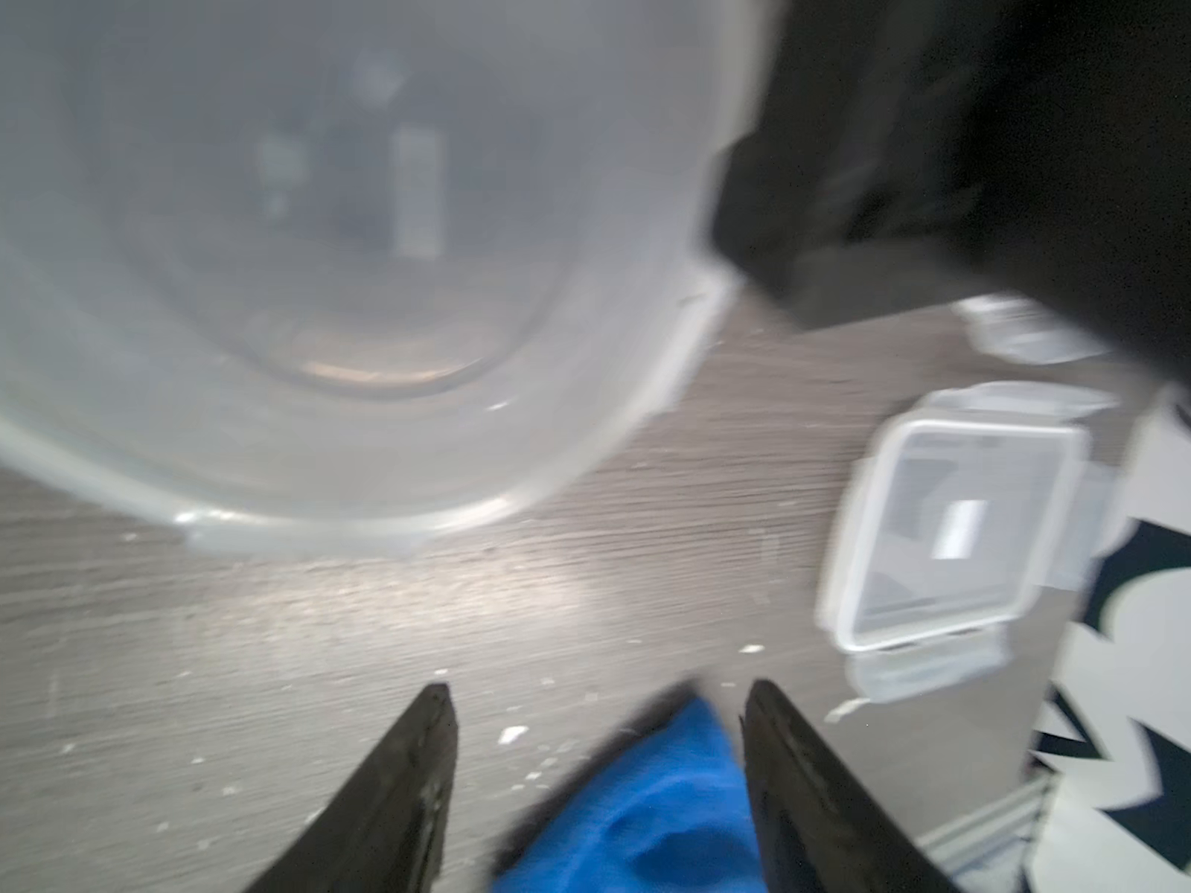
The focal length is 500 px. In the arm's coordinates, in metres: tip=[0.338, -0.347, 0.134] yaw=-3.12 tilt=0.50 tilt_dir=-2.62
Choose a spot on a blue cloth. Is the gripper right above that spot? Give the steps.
Blue cloth: pixel (654, 829)
Where the gripper would land: (462, 506)
Error right in the picture ≈ 0.082 m
Error up in the picture ≈ -0.174 m
Picture right, in the arm's axes = (cos(yaw), sin(yaw)) = (cos(-3.12), sin(-3.12)) = (-1.000, -0.022)
Picture up, in the arm's axes = (-sin(yaw), cos(yaw)) = (0.022, -1.000)
Move = error right × picture right + error up × picture up = 0.082 × (-1.000, -0.022) + (-0.174) × (0.022, -1.000) = (-0.086, 0.172) m
Target = tip + move = (0.338, -0.347) + (-0.086, 0.172) = (0.252, -0.175) m
Length of the move = √((-0.086)² + 0.172²) = 0.192 m
Lined up (within 0.02 m)? 0.192 ≥ 0.02, so no
